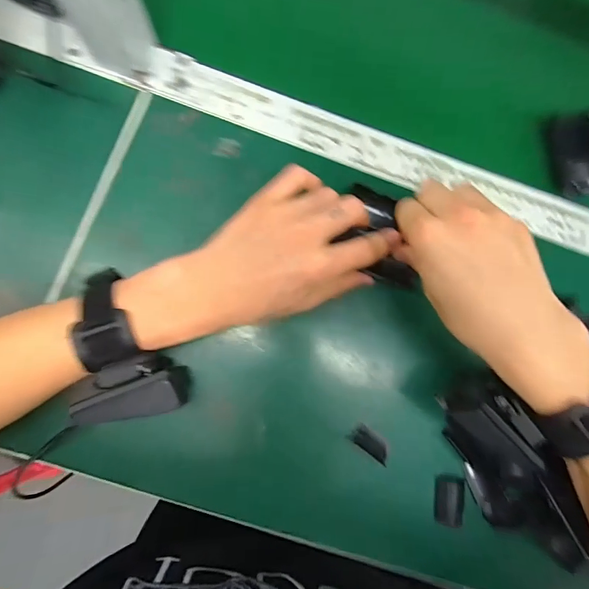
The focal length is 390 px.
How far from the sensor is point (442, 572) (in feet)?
1.012

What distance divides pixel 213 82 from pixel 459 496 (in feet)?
1.328

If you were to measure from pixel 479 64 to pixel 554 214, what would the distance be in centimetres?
20.6

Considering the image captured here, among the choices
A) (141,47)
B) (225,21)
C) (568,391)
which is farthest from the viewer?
(225,21)

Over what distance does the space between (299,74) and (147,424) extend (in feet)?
1.437

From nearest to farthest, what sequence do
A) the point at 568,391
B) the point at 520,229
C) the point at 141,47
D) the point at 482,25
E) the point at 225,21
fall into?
the point at 568,391 → the point at 520,229 → the point at 141,47 → the point at 482,25 → the point at 225,21

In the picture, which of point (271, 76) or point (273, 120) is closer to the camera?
point (273, 120)

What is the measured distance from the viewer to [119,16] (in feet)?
0.887

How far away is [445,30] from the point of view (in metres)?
0.418

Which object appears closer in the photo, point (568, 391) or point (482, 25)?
point (568, 391)

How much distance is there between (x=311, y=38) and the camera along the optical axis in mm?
467

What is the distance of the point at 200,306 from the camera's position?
260 mm

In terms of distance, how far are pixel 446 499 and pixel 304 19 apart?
532 mm

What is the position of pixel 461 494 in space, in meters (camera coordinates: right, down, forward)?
(0.136, 0.159, 0.323)

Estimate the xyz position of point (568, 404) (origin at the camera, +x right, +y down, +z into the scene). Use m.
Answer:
(0.153, 0.060, 0.214)

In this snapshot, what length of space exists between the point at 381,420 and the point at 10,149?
385 millimetres

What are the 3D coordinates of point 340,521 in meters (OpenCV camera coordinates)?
(0.039, 0.184, 0.337)

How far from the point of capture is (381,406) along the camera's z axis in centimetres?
34.5

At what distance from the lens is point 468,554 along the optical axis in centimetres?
31.1

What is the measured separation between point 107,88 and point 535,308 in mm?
362

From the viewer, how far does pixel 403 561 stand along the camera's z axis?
31.6 centimetres

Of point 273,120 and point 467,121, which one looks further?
point 467,121

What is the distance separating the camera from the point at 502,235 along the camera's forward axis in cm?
23.3
